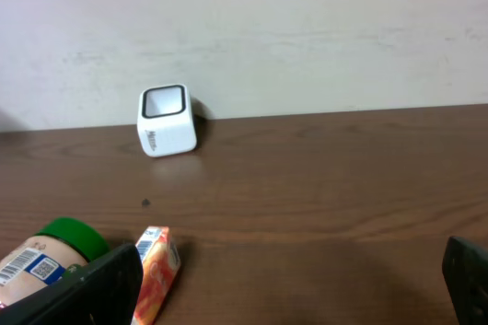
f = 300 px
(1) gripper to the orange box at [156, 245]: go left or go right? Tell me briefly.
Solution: The answer is left.
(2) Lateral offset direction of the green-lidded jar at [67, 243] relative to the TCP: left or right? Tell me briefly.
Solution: Left for the green-lidded jar at [67, 243].
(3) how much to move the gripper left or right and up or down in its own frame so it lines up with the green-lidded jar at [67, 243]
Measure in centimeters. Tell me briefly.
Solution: Move 19.2 cm left and 10.3 cm down.
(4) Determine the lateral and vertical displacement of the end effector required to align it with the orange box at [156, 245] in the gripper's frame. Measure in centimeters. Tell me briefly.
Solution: Move 11.4 cm left and 10.4 cm down.
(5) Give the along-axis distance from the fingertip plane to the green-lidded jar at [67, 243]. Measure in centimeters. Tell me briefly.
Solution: Estimated 13.0 cm.
